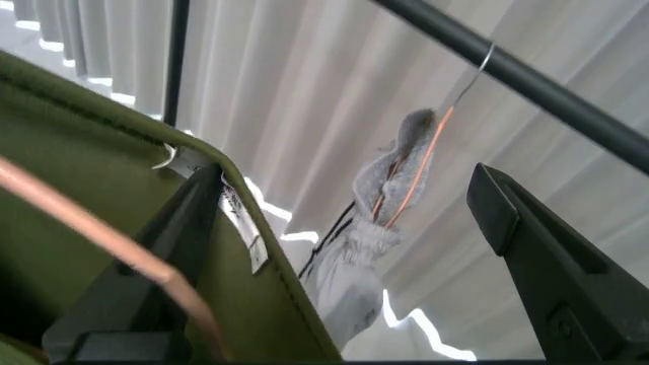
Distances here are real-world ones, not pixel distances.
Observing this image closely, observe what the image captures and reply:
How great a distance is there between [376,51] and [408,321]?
44.98 inches

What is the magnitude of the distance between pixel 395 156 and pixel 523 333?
1174 millimetres

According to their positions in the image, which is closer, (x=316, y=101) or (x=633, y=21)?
(x=633, y=21)

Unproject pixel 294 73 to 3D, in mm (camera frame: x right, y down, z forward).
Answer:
(-87, -376, 1130)

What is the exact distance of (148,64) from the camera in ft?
4.791

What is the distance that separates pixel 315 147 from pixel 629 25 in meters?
0.902

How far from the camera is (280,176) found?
142.0 cm

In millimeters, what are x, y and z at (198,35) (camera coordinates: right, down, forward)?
(-472, -569, 1265)

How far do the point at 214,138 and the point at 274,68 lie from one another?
509 millimetres

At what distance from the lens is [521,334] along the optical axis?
1.203 m

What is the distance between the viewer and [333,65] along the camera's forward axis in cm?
103.6

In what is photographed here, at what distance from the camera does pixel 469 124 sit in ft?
3.016

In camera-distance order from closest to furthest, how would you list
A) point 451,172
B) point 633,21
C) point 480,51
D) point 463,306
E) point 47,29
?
point 480,51 → point 633,21 → point 451,172 → point 463,306 → point 47,29

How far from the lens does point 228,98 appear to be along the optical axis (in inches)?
53.05

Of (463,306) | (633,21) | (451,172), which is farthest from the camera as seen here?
(463,306)

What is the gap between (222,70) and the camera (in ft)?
4.212

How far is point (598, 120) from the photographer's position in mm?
286

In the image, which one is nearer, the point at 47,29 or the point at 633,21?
the point at 633,21

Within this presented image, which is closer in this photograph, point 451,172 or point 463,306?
point 451,172

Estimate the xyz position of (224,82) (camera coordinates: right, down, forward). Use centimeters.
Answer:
(-38.2, -40.1, 131.2)

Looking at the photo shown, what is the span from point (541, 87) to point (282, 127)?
1.059 m

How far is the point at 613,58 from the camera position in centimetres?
70.1

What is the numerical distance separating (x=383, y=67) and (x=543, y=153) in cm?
49.3
